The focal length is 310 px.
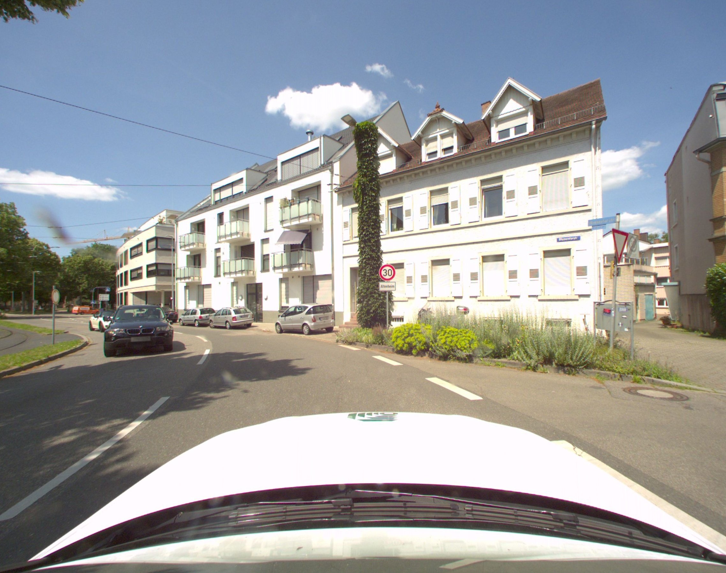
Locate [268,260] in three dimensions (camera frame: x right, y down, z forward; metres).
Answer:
(-7.34, -2.00, 24.41)

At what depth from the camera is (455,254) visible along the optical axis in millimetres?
15318

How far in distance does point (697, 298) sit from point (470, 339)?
16.9m

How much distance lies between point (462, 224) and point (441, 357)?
29.1ft

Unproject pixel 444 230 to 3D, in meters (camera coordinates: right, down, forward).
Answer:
(4.14, -2.80, 15.69)

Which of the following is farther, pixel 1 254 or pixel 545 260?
pixel 1 254

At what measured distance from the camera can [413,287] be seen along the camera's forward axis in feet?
54.1

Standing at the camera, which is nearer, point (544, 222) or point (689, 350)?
point (689, 350)

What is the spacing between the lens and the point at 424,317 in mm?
9957

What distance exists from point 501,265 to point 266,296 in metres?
16.7

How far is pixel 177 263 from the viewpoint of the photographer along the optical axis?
107ft

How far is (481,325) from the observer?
9412 millimetres

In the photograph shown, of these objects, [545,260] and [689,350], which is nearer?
[689,350]

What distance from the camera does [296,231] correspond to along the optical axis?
21002mm

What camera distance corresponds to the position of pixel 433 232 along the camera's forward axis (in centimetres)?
1599

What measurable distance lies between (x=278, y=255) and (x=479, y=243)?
13.3 meters

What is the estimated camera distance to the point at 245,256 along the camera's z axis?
26.5 m

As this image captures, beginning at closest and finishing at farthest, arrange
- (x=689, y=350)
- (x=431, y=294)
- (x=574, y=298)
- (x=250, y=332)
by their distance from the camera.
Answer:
1. (x=689, y=350)
2. (x=574, y=298)
3. (x=431, y=294)
4. (x=250, y=332)

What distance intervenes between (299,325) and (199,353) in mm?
6611

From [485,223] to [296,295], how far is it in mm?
13153

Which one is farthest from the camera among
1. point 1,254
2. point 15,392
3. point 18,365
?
point 1,254

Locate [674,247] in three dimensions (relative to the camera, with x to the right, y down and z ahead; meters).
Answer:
(21.40, -2.62, 20.95)

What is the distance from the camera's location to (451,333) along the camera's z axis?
27.0 ft
